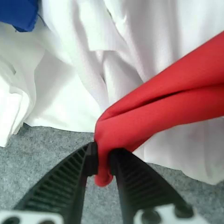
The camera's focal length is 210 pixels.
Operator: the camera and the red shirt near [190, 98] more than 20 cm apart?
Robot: Nope.
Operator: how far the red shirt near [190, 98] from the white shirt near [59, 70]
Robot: 10.0 cm.
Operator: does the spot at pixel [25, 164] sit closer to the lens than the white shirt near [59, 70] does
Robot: Nope.
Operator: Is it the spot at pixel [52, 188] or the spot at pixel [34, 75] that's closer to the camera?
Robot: The spot at pixel [52, 188].
